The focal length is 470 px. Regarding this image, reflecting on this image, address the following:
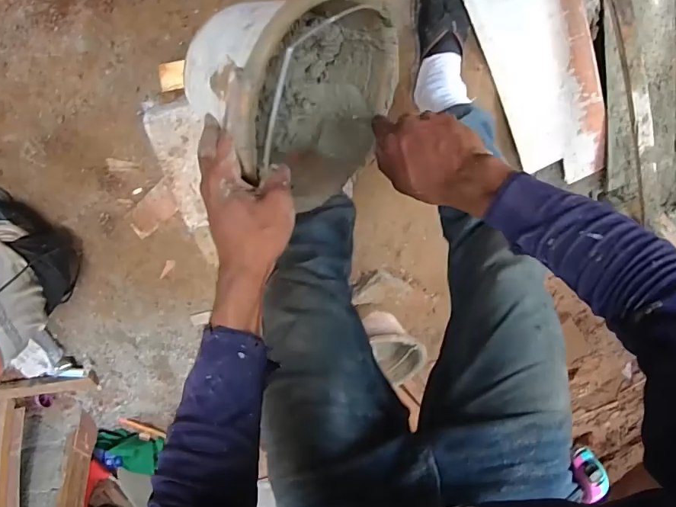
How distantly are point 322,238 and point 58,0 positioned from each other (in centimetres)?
72.3

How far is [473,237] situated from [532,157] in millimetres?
580

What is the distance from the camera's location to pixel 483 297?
556mm

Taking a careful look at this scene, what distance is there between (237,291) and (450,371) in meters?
0.305

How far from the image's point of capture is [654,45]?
34.25 inches

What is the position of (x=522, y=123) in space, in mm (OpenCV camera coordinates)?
(427, -292, 991)

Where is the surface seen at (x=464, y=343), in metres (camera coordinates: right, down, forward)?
(0.154, 0.113, 0.554)

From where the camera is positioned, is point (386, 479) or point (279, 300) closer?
point (386, 479)

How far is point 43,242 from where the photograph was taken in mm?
979

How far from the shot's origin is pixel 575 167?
109.3 centimetres

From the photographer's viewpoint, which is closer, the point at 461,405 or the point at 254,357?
the point at 254,357

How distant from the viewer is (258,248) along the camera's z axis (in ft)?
1.235

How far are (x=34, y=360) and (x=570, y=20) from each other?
1.844 meters

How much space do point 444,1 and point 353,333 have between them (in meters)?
0.611

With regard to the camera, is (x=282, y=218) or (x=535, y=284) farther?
(x=535, y=284)

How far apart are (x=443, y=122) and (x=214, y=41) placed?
24.8cm

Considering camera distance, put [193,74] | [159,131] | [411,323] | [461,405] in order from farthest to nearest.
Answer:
[411,323], [159,131], [461,405], [193,74]

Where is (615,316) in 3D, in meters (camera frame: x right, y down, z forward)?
(0.228, 0.059, 0.338)

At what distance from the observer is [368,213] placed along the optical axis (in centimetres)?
116.7

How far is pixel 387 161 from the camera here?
47.0 cm

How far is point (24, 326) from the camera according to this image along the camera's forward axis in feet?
3.038

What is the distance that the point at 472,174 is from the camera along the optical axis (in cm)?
41.9

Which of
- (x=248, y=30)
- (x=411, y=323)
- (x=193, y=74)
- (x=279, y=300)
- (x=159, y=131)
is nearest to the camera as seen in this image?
(x=248, y=30)
